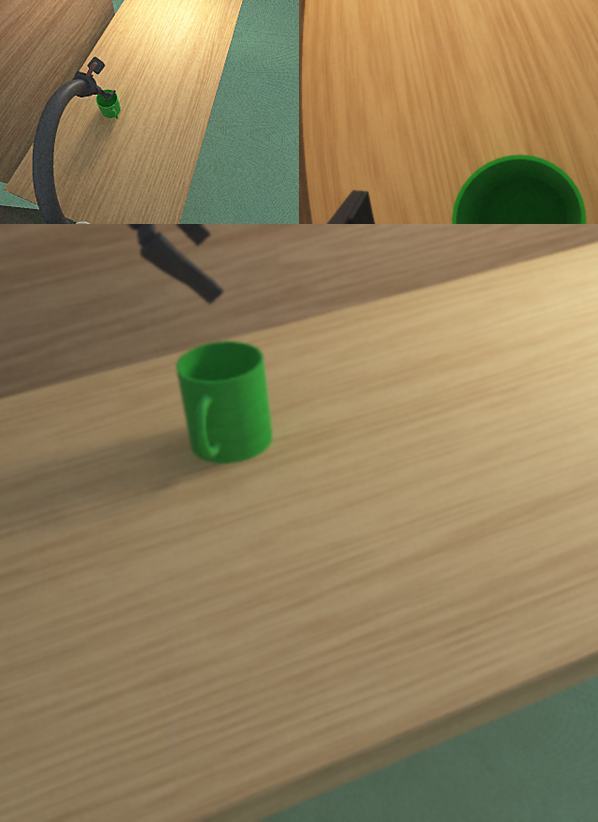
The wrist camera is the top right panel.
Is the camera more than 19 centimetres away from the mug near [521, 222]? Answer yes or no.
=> Yes
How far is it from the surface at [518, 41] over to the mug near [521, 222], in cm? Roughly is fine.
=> 20 centimetres
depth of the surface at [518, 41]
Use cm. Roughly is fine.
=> 35 centimetres
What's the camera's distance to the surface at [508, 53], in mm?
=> 344 millimetres
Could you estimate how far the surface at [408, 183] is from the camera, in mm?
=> 325 millimetres
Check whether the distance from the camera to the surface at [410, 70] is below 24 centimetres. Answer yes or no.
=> No
